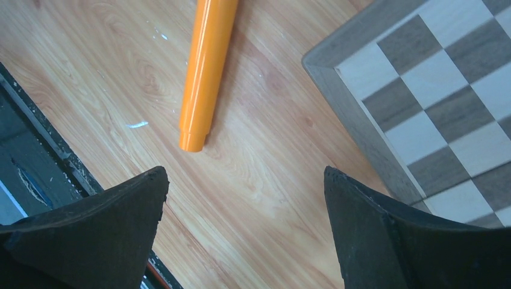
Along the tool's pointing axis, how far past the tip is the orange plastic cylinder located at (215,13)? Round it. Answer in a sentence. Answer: Looking down the gripper's axis, the fingertips are behind the orange plastic cylinder located at (215,13) by 14 cm.
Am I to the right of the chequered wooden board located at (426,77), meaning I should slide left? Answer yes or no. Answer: No.
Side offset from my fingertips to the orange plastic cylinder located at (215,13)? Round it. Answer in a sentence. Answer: The TCP must translate sideways to align with the orange plastic cylinder located at (215,13), by 3 cm to the left.
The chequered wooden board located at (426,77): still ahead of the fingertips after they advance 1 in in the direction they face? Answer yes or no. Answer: Yes.
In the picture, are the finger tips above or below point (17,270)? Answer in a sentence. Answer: In the picture, the finger tips are above point (17,270).
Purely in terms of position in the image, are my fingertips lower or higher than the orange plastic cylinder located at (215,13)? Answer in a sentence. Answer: In the image, the fingertips appear lower than the orange plastic cylinder located at (215,13).
